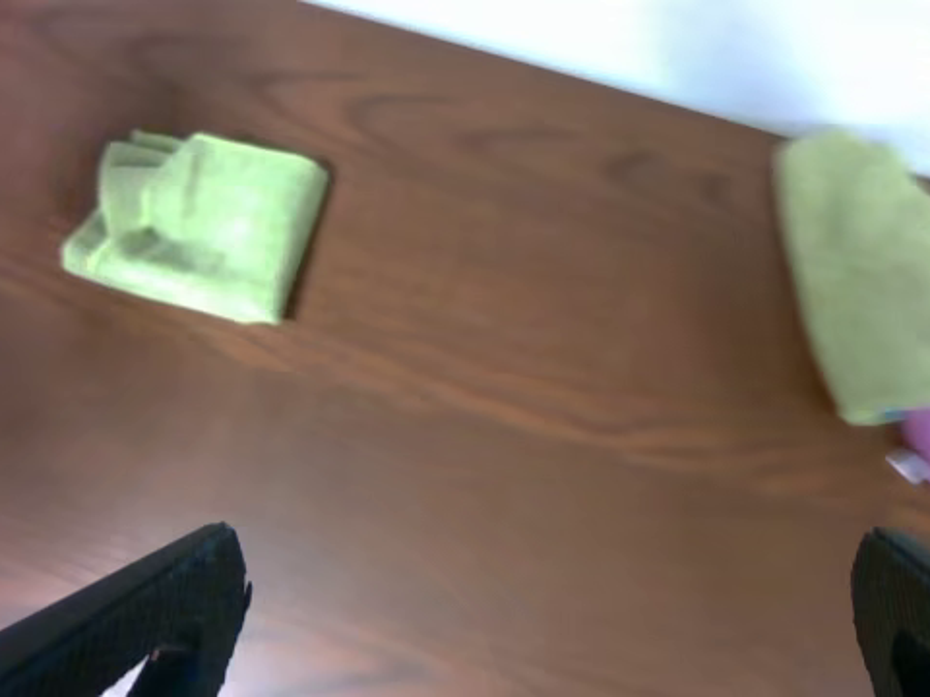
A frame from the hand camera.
(1) Is the width of the lime-green cloth near (x=192, y=235) greater than 0.07 metres? Format: JSON
Solution: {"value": true}
(2) If the camera stays put, does the lime-green cloth near (x=192, y=235) need to go right or left to end up horizontally centred? Format: JSON
Solution: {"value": "right"}
